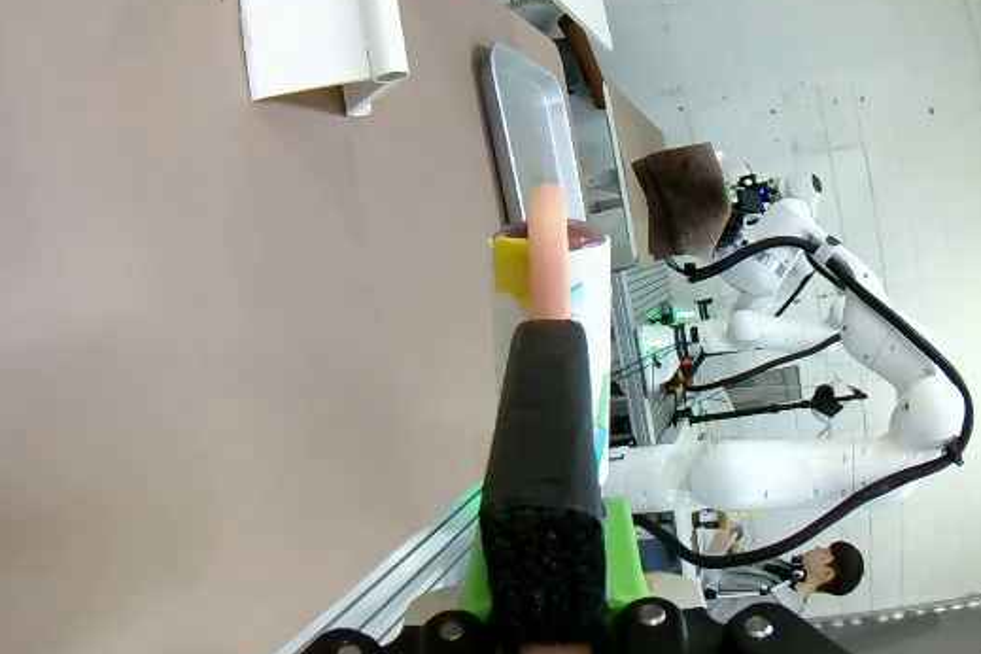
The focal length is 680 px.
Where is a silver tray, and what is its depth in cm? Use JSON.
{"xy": [526, 101], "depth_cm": 96.1}
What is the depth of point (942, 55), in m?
3.160
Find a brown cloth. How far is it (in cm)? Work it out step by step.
Pixel: (681, 178)
Edge pixels: (674, 150), (695, 254)
Size in the image = sqrt((695 - 674)**2 + (254 - 150)**2) = 106 px
Physical size ~ 14.1 cm
Distance from the camera = focal length * physical size / size in the image = 680 * 14.1 / 106 = 90.5 cm
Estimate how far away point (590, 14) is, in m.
1.561
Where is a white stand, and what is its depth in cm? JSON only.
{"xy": [320, 17], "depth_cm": 41.8}
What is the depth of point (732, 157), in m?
3.885
